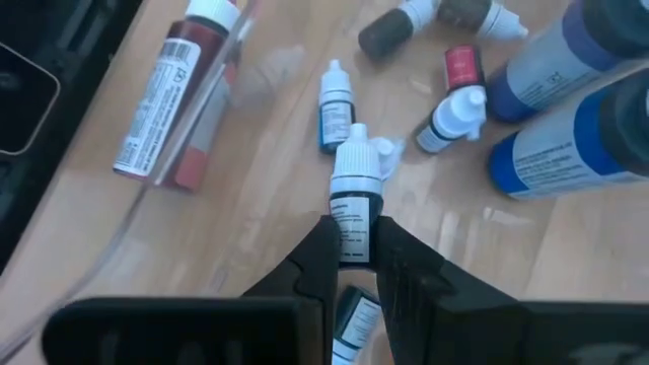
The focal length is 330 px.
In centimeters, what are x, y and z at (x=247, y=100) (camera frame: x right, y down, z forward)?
(-4.1, -4.3, 17.4)

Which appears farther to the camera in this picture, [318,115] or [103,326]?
[318,115]

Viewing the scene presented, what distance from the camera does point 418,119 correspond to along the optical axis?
0.175 m

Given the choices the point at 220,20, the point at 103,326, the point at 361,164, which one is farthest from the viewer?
the point at 220,20

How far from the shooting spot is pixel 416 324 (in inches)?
2.73

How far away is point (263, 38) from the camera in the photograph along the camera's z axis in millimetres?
181

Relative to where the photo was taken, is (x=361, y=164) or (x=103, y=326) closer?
(x=103, y=326)

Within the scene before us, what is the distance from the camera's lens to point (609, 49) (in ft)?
0.365

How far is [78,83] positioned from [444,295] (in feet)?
0.643

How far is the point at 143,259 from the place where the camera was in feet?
0.521

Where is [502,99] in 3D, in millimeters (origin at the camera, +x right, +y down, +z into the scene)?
(89, -41, 164)

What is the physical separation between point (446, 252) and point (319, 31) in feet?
0.445

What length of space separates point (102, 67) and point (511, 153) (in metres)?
0.213

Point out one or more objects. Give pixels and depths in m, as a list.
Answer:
- small white-capped food coloring bottle [355,193]: 0.102 m

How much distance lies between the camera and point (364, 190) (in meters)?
0.103

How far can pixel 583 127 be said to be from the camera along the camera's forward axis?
0.365 ft

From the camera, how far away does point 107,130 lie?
170 millimetres
